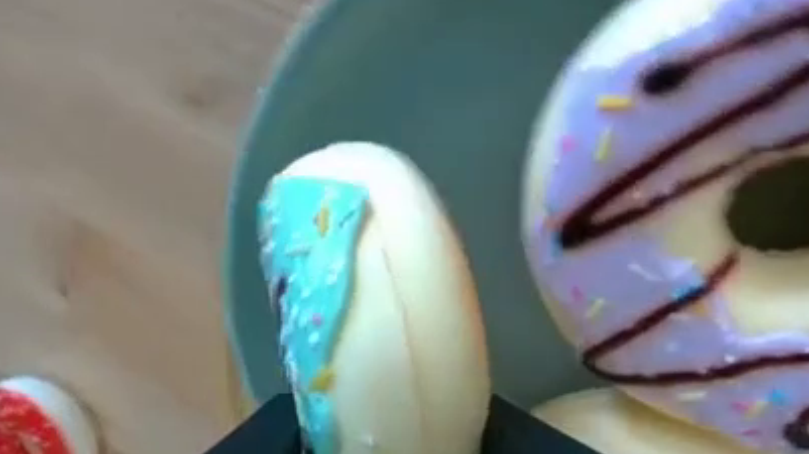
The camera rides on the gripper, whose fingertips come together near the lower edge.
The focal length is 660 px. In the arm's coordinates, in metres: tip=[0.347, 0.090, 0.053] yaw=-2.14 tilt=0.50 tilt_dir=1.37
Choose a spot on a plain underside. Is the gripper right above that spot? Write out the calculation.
Plain underside: pixel (448, 380)
Spot straight below the gripper: (398, 433)
Offset right in the image ≈ 0.010 m
Offset up in the image ≈ 0.020 m
Image right, in the arm's axes = (cos(yaw), sin(yaw)) = (cos(-2.14), sin(-2.14)) = (-0.539, -0.842)
Image up, in the arm's axes = (-sin(yaw), cos(yaw)) = (0.842, -0.539)
Move = offset right × image right + offset up × image up = 0.010 × (-0.539, -0.842) + 0.020 × (0.842, -0.539) = (0.011, -0.019) m
New position = tip + move = (0.347, 0.090) + (0.011, -0.019) = (0.358, 0.071) m
Length of the move = √(0.011² + (-0.019)²) = 0.022 m
Lined up (within 0.02 m)? 0.022 ≥ 0.02, so no
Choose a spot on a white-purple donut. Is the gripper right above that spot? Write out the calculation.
White-purple donut: pixel (783, 198)
Spot straight below the gripper: (398, 433)
Offset right in the image ≈ 0.049 m
Offset up in the image ≈ 0.035 m
Image right, in the arm's axes = (cos(yaw), sin(yaw)) = (cos(-2.14), sin(-2.14)) = (-0.539, -0.842)
Image up, in the arm's axes = (-sin(yaw), cos(yaw)) = (0.842, -0.539)
Move = offset right × image right + offset up × image up = 0.049 × (-0.539, -0.842) + 0.035 × (0.842, -0.539) = (0.003, -0.060) m
New position = tip + move = (0.347, 0.090) + (0.003, -0.060) = (0.350, 0.030) m
Length of the move = √(0.003² + (-0.060)²) = 0.060 m
Lined up (within 0.02 m)? 0.060 ≥ 0.02, so no
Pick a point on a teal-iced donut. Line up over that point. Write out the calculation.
Teal-iced donut: pixel (368, 342)
Spot straight below the gripper: (398, 433)
Offset right in the image ≈ -0.001 m
Offset up in the image ≈ 0.024 m
Image right, in the arm's axes = (cos(yaw), sin(yaw)) = (cos(-2.14), sin(-2.14)) = (-0.539, -0.842)
Image up, in the arm's axes = (-sin(yaw), cos(yaw)) = (0.842, -0.539)
Move = offset right × image right + offset up × image up = -0.001 × (-0.539, -0.842) + 0.024 × (0.842, -0.539) = (0.021, -0.012) m
New position = tip + move = (0.347, 0.090) + (0.021, -0.012) = (0.368, 0.078) m
Length of the move = √(0.021² + (-0.012)²) = 0.024 m
Already lined up (within 0.02 m)? 0.024 ≥ 0.02, so no
